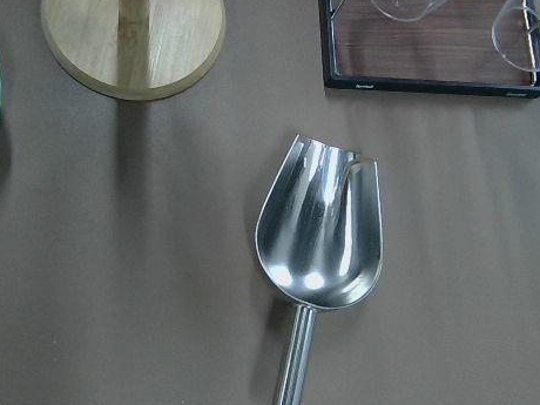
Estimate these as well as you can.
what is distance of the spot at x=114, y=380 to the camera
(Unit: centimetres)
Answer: 37.9
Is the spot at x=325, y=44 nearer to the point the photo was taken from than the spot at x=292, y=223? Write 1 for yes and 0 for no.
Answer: 0
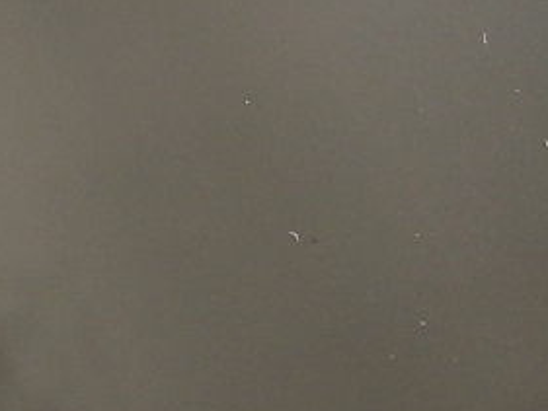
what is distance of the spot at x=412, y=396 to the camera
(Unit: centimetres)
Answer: 52.6
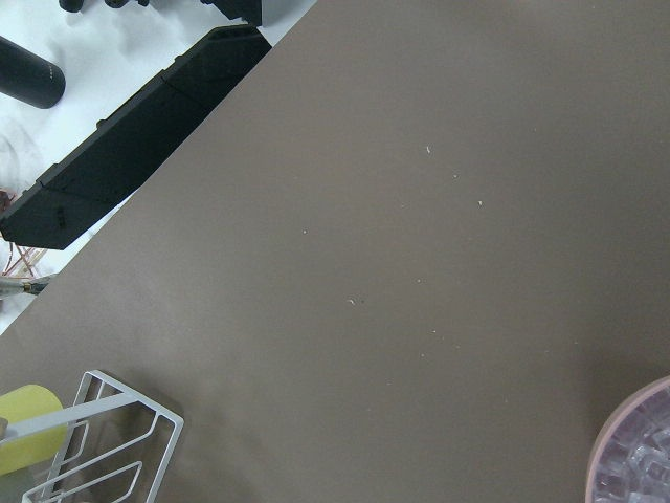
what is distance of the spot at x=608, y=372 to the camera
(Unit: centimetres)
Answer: 41.2
